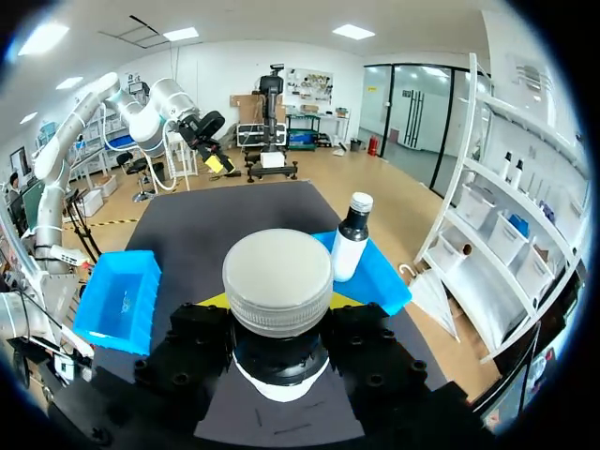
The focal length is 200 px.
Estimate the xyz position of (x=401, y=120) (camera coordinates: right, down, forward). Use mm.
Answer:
(2295, -2023, 3203)

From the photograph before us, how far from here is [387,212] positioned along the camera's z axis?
7.168ft

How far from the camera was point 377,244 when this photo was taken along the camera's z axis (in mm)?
1720

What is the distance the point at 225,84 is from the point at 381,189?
368.2cm

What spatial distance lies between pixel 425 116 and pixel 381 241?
276.2 centimetres

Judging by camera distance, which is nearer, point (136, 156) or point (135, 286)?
point (135, 286)

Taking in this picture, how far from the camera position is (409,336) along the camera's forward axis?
0.296m

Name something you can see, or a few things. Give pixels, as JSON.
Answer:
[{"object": "grey cap", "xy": [278, 279]}]

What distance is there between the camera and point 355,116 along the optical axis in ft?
14.554

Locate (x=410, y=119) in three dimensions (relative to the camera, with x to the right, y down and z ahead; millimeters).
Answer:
(2361, -1955, 2982)

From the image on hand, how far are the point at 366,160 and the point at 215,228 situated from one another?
381.6 cm

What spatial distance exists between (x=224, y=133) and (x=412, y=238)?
406.1 cm

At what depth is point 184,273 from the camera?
41.0cm

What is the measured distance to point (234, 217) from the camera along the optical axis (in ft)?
2.006

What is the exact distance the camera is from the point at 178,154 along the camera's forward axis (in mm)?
2956

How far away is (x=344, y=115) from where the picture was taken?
4.218 m

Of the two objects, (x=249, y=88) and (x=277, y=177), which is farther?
(x=249, y=88)

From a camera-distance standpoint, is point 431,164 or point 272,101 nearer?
point 272,101
